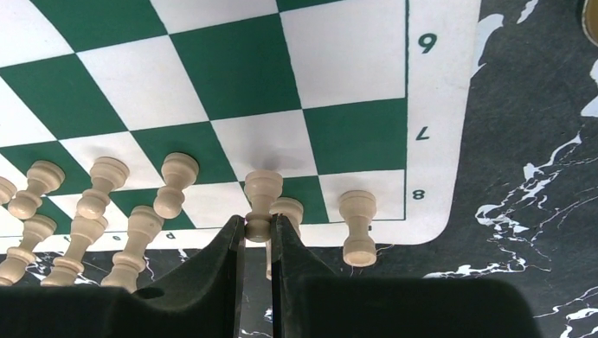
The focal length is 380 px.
The distance from the camera to the surface at (62,325) comes out to 3 centimeters.
Of the surface at (281,256) and the surface at (496,81), the one farther from the camera is the surface at (496,81).
Out of the surface at (465,145) and the surface at (48,259), closest to the camera is the surface at (465,145).
The distance between the lens and the surface at (143,124) is 15 centimeters.
